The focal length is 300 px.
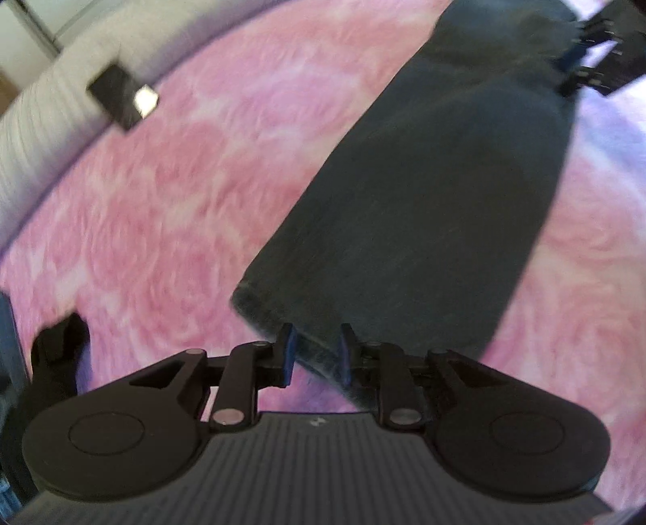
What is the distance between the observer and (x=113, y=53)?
29.9 centimetres

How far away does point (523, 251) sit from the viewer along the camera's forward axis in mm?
163

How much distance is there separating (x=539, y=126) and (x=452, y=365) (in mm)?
230

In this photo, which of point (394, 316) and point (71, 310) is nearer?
point (394, 316)

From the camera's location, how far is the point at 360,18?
31.7 centimetres

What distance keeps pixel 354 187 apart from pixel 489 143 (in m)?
0.11

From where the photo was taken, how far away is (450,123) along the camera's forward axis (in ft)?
0.66

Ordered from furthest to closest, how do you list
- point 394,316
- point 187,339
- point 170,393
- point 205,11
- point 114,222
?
1. point 205,11
2. point 114,222
3. point 187,339
4. point 394,316
5. point 170,393

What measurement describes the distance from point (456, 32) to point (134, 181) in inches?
15.92

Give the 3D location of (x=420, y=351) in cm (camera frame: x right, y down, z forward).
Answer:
(5.3, 4.9, 15.0)

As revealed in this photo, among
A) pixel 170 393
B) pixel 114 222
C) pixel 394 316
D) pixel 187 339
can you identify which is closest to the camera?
pixel 170 393

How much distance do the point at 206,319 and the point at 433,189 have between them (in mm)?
177

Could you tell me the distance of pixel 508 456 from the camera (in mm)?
43

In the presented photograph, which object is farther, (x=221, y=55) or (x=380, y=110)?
(x=221, y=55)

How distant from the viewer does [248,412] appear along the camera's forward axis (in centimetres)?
6.4

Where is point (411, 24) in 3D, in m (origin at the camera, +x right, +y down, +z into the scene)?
(0.117, -0.303, 0.291)

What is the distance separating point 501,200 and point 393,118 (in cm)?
10.7

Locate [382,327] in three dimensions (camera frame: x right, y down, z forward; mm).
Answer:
(33, 37, 158)

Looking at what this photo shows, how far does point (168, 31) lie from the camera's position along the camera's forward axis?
1.052 ft

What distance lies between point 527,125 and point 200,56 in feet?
1.45

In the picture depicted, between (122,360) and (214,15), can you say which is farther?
(214,15)

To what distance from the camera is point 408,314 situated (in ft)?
0.52

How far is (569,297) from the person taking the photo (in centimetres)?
14.4
